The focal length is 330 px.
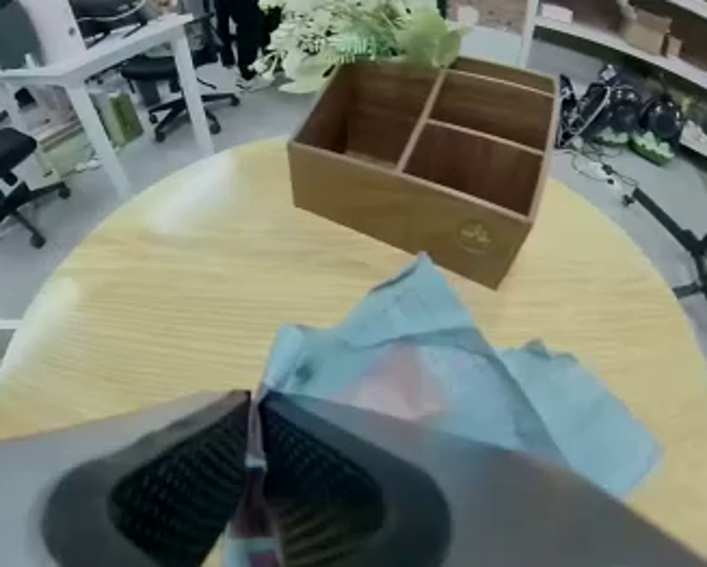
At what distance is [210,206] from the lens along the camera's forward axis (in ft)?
0.99

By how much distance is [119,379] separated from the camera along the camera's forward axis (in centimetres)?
19.1

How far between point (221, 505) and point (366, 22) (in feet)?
1.15

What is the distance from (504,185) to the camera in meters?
0.25

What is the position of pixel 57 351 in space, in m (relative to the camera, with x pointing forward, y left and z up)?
(0.193, 0.231, -0.066)

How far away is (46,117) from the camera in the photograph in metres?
1.21

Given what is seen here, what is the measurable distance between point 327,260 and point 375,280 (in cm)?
4.2

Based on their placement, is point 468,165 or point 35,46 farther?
point 35,46

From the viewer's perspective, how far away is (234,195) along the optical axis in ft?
1.03

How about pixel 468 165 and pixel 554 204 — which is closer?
pixel 468 165

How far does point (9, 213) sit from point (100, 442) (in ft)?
6.28

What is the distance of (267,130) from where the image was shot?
1.73 meters

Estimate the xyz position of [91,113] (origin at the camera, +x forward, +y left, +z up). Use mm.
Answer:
(763, 856, 569)

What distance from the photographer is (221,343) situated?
8.66 inches

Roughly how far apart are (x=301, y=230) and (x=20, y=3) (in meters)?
1.24

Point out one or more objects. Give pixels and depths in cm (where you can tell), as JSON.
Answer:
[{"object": "crumpled light-blue wrapper", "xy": [481, 384]}, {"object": "wooden box", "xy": [431, 165], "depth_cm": 26.4}]

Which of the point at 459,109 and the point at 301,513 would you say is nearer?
the point at 301,513

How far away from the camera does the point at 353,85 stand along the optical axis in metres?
0.29
